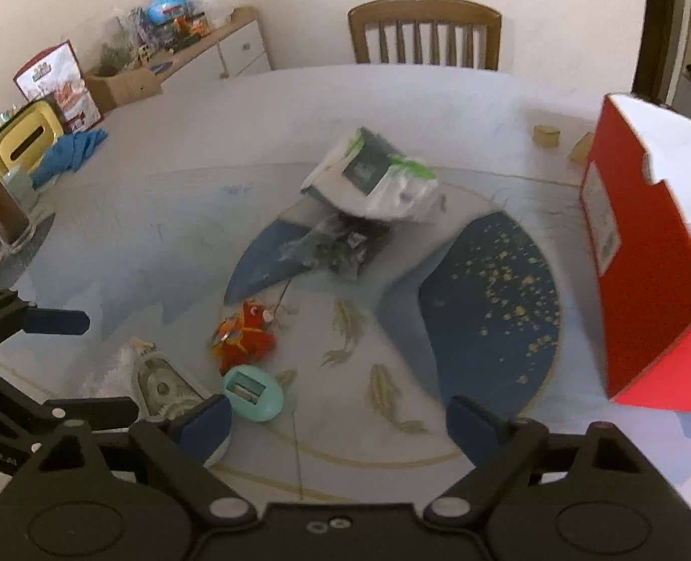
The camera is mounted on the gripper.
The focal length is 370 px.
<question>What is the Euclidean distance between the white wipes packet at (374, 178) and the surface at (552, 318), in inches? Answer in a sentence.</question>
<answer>The estimated distance from the surface at (552, 318) to the white wipes packet at (374, 178) is 6.2in.</answer>
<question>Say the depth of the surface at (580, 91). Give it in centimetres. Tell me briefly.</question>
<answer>The surface at (580, 91) is at a depth of 44.3cm.</answer>
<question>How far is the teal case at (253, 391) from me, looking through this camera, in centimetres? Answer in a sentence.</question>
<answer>The range from the camera to the teal case at (253, 391) is 20.5cm.</answer>
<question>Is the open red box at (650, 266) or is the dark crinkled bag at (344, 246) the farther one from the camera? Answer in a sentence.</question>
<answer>Looking at the open red box at (650, 266) and the dark crinkled bag at (344, 246), the one further back is the dark crinkled bag.</answer>
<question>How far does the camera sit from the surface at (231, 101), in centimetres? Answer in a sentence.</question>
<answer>Relative to the camera, the surface at (231, 101) sits at a depth of 53.4cm.</answer>
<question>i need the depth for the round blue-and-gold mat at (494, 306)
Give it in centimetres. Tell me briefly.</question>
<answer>The round blue-and-gold mat at (494, 306) sits 24.0cm from the camera.</answer>
